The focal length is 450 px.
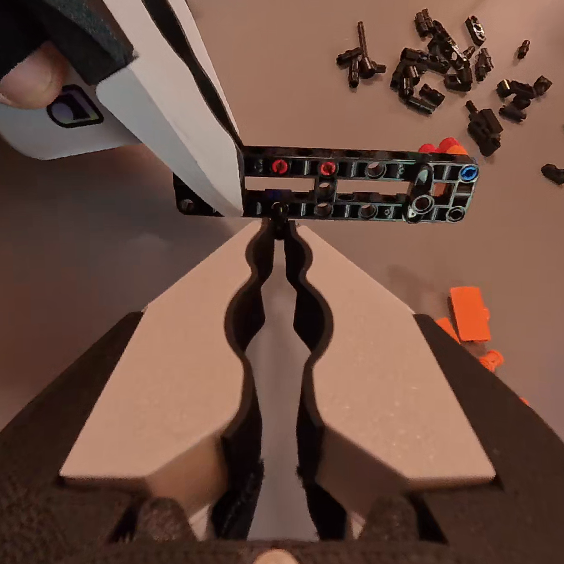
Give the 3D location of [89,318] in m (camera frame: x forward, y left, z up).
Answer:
(0.151, 0.065, -0.012)

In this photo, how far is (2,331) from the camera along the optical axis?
5.55 inches

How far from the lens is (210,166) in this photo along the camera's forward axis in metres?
0.133

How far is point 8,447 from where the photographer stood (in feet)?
0.222

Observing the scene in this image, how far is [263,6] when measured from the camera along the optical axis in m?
0.236

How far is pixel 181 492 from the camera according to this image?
0.067m

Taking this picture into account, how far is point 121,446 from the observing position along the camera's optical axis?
0.068m

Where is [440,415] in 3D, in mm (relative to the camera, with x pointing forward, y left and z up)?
(74, -26, -22)

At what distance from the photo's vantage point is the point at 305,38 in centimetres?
23.7

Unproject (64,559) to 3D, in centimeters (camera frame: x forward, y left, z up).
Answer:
(5.2, 2.5, -3.1)

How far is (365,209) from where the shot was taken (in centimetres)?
16.4

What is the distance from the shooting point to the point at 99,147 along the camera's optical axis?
5.18 inches

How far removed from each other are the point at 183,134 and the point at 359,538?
10.3 cm
